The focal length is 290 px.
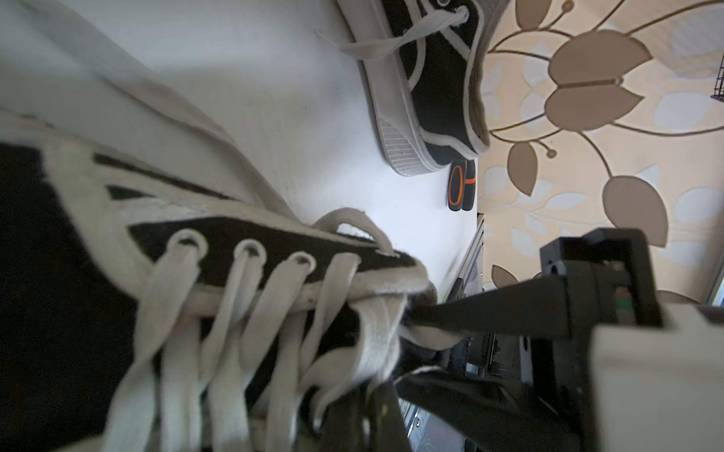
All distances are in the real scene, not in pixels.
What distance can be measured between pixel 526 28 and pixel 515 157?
0.219 meters

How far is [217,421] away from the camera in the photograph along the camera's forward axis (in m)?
0.075

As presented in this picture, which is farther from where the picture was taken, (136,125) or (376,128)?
(376,128)

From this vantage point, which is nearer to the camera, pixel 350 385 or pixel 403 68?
pixel 350 385

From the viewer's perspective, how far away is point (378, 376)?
82mm

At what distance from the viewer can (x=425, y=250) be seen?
0.364 meters

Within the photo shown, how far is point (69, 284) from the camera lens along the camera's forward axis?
0.076 meters

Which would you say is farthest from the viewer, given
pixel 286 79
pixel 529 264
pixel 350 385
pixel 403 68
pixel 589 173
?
pixel 529 264

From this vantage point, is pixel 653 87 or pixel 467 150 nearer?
pixel 467 150

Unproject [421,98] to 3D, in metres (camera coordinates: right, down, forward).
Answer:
(0.040, -0.081, 0.191)

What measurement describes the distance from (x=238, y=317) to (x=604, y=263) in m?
0.144

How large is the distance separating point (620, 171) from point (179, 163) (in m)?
0.671

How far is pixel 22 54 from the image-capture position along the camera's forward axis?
0.077 metres

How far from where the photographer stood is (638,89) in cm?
45.1

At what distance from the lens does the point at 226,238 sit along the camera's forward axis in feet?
0.293

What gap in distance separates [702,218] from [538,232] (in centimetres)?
24.2

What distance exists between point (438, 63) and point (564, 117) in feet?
1.577

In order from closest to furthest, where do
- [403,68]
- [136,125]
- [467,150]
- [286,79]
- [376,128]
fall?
[136,125] < [286,79] < [403,68] < [467,150] < [376,128]

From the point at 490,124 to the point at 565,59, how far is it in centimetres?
15.3

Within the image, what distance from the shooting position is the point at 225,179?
13.0cm

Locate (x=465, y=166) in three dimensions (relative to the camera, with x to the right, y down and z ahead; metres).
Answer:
(0.149, -0.081, 0.412)

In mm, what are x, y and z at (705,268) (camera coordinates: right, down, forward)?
(613, 70, 509)

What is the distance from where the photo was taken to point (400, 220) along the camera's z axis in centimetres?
29.3
